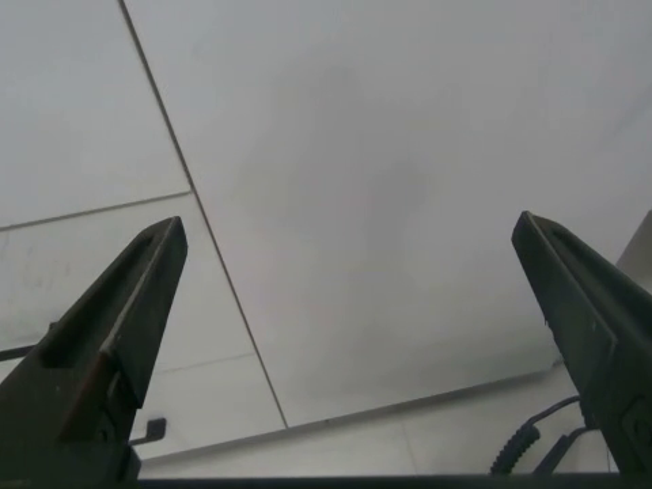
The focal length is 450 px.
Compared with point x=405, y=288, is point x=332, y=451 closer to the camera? no
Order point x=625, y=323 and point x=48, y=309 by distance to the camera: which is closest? point x=625, y=323
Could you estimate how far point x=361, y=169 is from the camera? about 308 millimeters
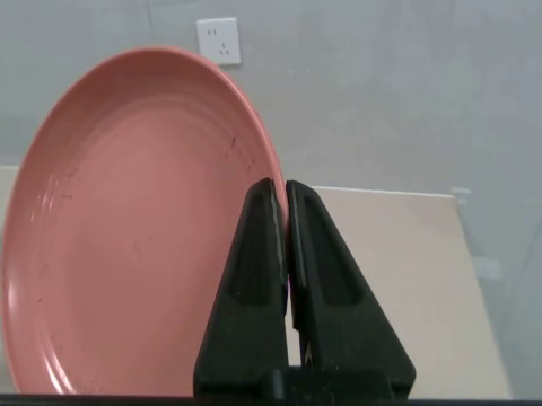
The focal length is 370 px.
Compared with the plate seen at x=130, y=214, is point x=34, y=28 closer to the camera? no
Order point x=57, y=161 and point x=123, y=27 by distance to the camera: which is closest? point x=57, y=161
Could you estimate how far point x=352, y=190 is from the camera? about 820 millimeters
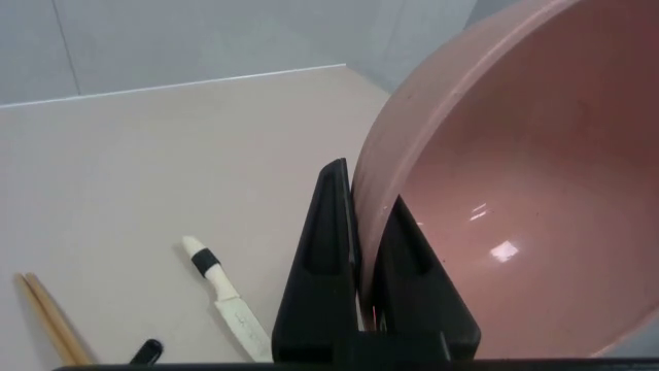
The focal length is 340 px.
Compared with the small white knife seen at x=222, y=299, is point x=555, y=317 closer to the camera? yes
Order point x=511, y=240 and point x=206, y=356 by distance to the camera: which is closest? point x=511, y=240
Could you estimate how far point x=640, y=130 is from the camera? about 125 millimeters
